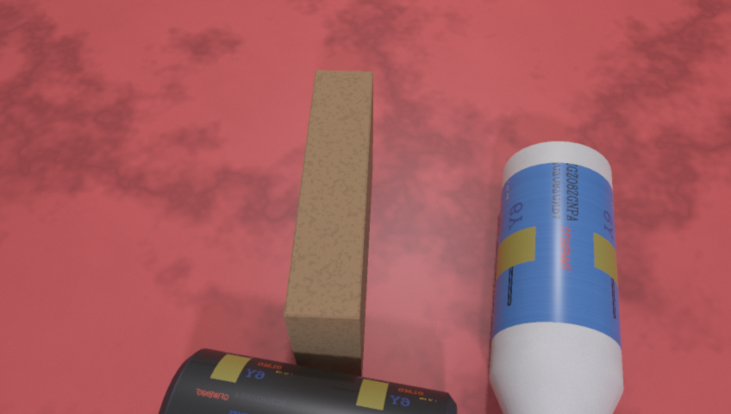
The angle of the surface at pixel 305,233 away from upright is 90°.
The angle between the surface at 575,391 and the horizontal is 26°.
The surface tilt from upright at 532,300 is 57°.
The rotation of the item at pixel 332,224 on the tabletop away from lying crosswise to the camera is 87°.
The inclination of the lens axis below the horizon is 55°.
